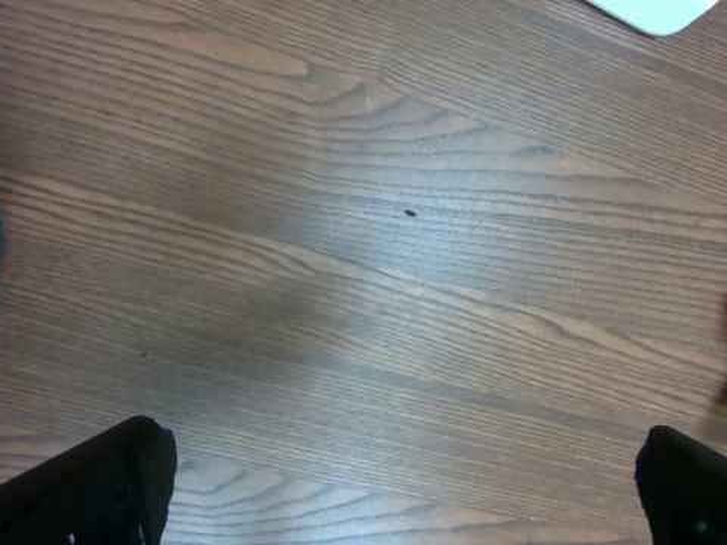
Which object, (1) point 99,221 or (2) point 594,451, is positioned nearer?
(1) point 99,221

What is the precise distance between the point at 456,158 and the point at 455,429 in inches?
7.93

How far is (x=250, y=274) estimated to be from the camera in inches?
13.53

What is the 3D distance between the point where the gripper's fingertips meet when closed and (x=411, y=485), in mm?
301

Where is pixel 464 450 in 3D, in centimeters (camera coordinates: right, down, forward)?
(7.7, 13.5, 36.8)

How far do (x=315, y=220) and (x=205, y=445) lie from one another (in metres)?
0.17

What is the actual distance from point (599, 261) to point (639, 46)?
0.548 ft

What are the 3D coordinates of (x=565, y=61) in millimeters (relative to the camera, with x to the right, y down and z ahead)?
(150, -157, 353)

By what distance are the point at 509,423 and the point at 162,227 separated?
0.29 m

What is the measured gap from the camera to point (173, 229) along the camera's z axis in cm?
33.7

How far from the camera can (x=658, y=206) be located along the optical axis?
0.37 metres

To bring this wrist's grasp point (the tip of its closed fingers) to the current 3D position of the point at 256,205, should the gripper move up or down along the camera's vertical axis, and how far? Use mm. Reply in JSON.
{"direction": "up", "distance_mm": 80}

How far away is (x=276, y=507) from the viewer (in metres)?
0.36

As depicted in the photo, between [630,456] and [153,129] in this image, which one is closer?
[153,129]

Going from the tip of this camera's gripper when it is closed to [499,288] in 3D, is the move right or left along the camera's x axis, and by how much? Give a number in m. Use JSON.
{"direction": "right", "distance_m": 0.095}

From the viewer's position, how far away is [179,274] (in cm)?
33.9

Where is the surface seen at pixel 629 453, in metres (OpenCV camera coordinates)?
(0.217, 0.148, 0.382)

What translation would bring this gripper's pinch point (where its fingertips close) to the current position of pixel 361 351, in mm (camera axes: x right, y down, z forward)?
(-8, 23, 260)

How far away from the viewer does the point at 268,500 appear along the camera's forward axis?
0.36 meters

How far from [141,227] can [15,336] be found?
0.348 feet

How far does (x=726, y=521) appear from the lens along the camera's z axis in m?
0.07

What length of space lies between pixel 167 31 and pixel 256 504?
0.33m

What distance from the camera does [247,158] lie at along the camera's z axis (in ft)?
1.11

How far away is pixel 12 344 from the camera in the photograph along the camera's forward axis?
1.094 feet

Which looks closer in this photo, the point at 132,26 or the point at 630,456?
the point at 132,26
